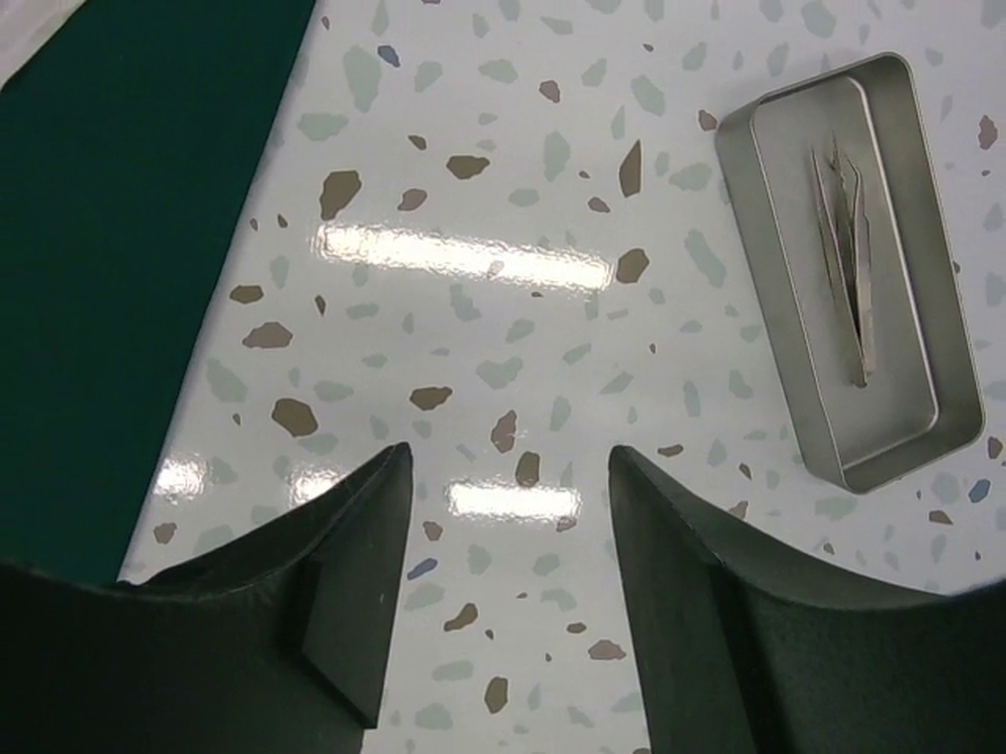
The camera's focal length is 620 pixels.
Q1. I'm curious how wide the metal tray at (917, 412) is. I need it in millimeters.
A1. 97 mm or so.

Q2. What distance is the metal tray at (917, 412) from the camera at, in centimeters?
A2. Its depth is about 34.3 cm.

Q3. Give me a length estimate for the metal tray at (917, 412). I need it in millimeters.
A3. It measures roughly 204 mm.

